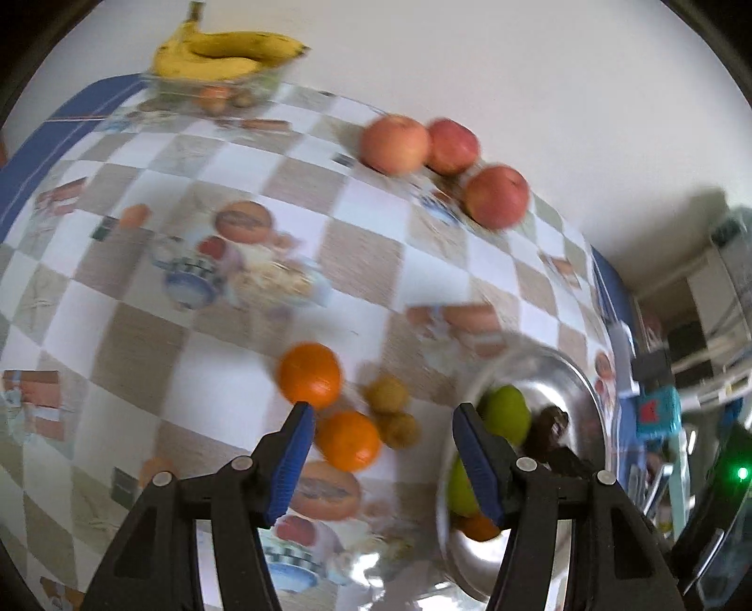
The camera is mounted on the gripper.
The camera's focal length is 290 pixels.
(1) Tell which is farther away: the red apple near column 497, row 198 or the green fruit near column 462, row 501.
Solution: The red apple.
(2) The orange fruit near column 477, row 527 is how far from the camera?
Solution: 16.1 cm.
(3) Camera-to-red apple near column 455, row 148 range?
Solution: 27.5 cm.
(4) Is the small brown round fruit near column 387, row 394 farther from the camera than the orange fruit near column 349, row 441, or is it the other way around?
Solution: The small brown round fruit.
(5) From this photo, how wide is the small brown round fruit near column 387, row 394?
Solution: 2.6 cm.
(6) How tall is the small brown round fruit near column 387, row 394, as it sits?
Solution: 1.9 cm.
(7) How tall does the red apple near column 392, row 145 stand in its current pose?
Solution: 5.2 cm.
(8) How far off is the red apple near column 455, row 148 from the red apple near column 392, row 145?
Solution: 9.0 cm.
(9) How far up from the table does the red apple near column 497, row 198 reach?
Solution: 5.7 cm.
